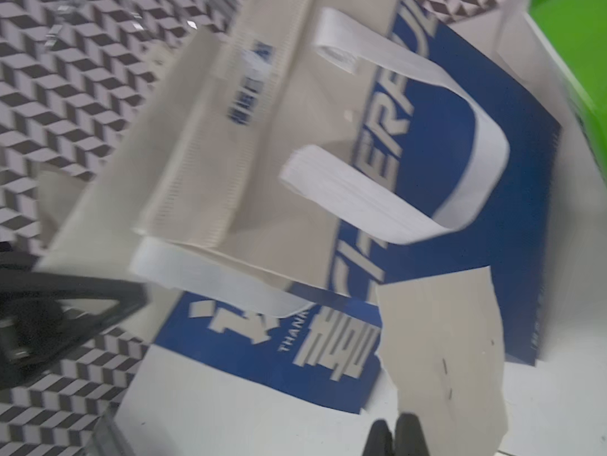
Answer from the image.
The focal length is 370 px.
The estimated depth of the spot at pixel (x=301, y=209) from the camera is 19 cm.
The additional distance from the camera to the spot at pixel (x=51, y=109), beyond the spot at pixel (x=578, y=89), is 46 cm.
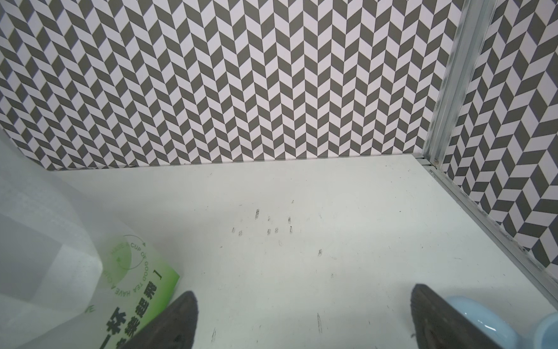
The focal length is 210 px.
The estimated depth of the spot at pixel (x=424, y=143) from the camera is 49 cm.
